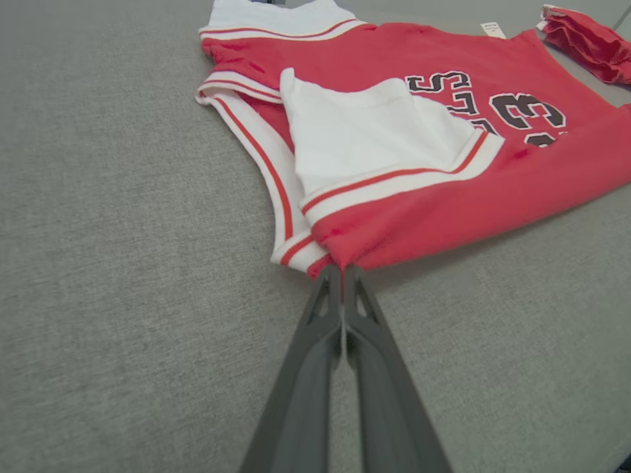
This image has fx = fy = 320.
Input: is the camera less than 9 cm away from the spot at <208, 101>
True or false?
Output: false
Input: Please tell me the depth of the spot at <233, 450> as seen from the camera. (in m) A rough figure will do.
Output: 0.11
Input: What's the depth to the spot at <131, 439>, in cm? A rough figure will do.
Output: 11
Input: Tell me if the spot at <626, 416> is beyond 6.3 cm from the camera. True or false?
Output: true
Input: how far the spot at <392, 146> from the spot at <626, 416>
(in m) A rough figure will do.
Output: 0.20
